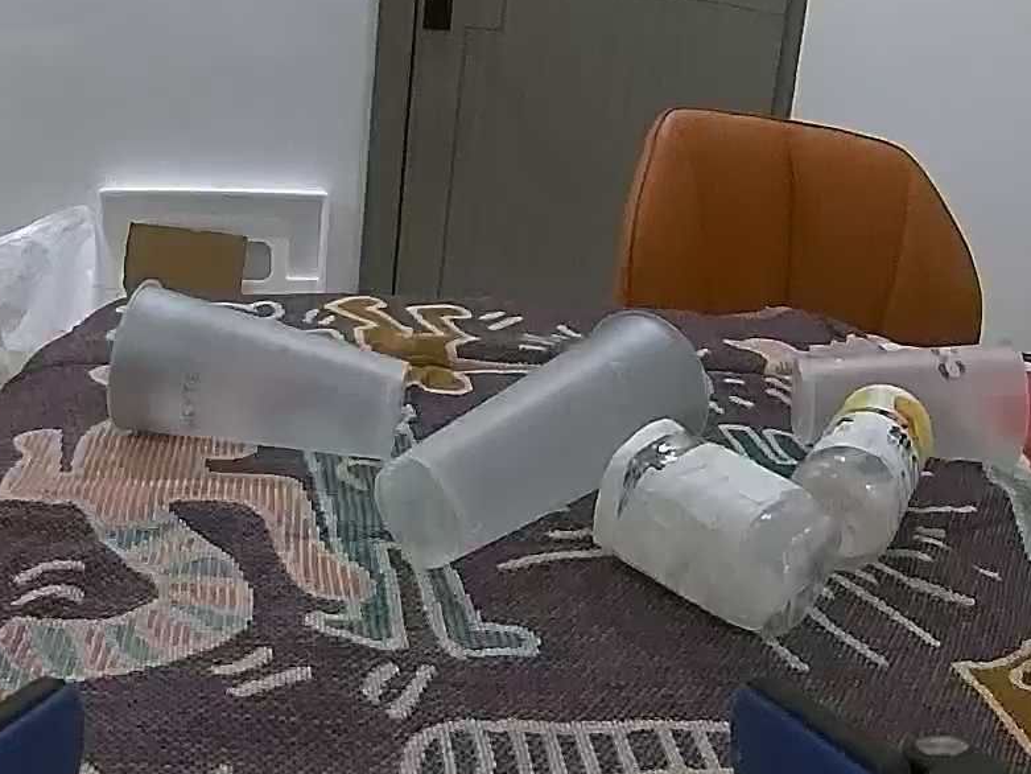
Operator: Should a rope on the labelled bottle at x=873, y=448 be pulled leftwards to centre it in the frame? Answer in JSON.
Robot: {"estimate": "yes"}
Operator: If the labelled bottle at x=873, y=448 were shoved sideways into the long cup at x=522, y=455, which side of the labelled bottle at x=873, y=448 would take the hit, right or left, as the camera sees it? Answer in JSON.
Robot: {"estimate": "left"}
